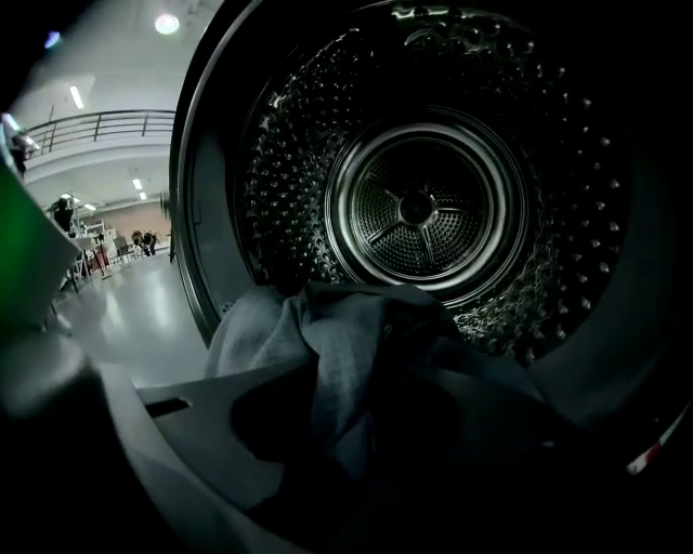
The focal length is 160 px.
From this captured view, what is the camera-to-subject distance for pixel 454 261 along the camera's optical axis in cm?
41.4

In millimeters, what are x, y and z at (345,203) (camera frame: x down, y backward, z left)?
(-236, -524, 1)

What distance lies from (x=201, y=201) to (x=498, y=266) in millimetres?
599

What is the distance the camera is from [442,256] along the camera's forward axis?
0.430 metres

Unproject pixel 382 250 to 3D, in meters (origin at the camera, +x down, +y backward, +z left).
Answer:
(-0.077, -0.523, -0.119)

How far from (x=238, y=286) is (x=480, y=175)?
584 mm

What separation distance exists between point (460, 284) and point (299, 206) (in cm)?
51.0

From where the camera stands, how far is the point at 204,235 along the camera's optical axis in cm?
17.4

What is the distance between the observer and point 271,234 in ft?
1.236

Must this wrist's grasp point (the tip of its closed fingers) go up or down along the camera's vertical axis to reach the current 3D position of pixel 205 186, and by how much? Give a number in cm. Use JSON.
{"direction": "up", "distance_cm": 16.9}

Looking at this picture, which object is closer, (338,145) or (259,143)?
(259,143)

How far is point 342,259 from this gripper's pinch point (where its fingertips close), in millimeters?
468

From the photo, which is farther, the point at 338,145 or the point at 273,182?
the point at 338,145

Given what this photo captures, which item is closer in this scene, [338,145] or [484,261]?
[484,261]

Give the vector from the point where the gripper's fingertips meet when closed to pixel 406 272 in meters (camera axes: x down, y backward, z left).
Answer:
(-0.059, -0.389, -0.197)

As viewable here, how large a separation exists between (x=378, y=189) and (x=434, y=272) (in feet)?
1.002

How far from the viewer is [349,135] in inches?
15.80

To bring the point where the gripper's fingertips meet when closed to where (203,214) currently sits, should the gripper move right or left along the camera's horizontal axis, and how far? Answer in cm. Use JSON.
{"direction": "left", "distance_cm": 18.4}

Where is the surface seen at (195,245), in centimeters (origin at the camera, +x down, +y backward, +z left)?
(-3.7, -16.4, 19.4)

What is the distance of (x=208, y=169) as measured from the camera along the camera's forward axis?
153 mm

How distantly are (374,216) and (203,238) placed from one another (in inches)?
17.99

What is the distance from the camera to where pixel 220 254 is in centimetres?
19.4

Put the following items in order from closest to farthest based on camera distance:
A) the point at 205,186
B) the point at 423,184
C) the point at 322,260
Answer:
the point at 205,186 → the point at 423,184 → the point at 322,260

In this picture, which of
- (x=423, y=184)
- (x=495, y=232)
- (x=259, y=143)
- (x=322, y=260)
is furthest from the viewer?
(x=322, y=260)

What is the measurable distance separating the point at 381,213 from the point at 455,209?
0.710ft

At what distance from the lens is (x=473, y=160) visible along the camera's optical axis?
309 millimetres

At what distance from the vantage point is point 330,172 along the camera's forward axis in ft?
1.537
